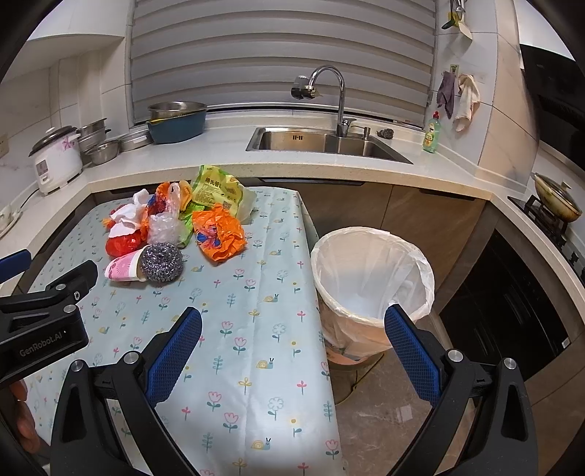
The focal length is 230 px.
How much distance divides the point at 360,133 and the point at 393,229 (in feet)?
1.812

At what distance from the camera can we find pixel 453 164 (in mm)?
823

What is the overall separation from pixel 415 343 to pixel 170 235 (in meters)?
0.380

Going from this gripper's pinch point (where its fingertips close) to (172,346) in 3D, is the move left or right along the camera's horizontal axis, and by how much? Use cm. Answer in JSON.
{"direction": "left", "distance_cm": 5.1}

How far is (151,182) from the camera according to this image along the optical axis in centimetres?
54.5

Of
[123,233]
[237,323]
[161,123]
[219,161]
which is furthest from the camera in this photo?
[161,123]

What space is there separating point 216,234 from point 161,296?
158 millimetres

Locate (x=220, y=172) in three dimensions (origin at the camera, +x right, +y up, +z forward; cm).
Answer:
(-15.5, 15.5, 44.5)

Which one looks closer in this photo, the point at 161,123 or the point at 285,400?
the point at 285,400

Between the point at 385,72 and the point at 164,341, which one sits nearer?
the point at 164,341

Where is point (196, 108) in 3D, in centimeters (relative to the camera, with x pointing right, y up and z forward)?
(-42.8, 60.3, 79.3)

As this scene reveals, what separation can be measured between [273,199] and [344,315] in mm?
328

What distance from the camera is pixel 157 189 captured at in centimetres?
38.0

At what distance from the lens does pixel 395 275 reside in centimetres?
49.0

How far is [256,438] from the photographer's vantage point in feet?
0.545

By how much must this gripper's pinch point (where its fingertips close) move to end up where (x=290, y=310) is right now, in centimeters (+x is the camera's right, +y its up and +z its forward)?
(-0.6, -5.0, 16.9)

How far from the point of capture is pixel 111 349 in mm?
215

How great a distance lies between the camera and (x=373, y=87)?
91.1 cm

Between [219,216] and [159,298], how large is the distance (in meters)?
0.198

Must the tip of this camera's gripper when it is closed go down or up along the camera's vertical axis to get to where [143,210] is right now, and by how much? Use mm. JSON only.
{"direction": "up", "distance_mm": 102}

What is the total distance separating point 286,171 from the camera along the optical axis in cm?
57.3

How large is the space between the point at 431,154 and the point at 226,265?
3.463ft

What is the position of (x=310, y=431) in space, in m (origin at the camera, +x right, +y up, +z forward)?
(0.017, -0.189, 0.176)

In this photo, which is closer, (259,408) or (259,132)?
(259,408)

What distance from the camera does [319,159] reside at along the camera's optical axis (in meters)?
0.596

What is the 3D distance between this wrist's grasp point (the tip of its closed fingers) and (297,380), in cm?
14.6

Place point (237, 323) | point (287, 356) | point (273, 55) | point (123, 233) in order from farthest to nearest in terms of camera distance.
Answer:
1. point (273, 55)
2. point (123, 233)
3. point (237, 323)
4. point (287, 356)
